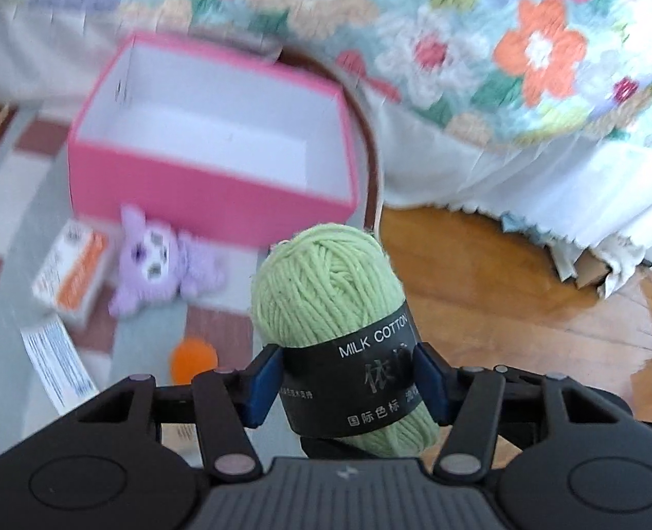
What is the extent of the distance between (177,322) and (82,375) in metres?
0.110

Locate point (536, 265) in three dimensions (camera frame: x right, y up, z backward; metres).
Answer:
(0.473, -0.001, -0.772)

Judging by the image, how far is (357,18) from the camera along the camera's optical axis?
0.390 meters

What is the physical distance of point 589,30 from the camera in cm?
38.3

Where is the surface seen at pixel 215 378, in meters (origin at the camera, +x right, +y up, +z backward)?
(-0.030, -0.030, -0.097)

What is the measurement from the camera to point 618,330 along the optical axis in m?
0.877

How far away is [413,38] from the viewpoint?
0.398 m

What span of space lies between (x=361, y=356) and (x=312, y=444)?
0.148ft

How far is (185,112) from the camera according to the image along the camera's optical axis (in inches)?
18.67

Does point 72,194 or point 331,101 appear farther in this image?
point 331,101

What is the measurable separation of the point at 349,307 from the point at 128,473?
101 mm

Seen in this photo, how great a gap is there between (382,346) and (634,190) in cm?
65.4

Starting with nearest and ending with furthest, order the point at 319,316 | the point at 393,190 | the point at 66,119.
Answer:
the point at 319,316
the point at 66,119
the point at 393,190

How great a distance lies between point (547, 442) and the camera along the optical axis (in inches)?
2.31

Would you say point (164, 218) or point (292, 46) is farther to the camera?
point (292, 46)

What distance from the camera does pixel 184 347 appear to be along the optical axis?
30.2cm

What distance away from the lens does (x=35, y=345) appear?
0.241 meters

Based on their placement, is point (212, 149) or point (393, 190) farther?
point (393, 190)

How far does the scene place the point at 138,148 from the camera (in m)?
0.416

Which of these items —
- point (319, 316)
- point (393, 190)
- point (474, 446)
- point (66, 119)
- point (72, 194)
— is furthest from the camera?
point (393, 190)

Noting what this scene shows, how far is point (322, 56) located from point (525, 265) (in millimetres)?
587

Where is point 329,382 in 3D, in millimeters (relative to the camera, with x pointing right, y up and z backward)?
(1, -43, -137)

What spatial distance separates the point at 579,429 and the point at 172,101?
0.536 meters
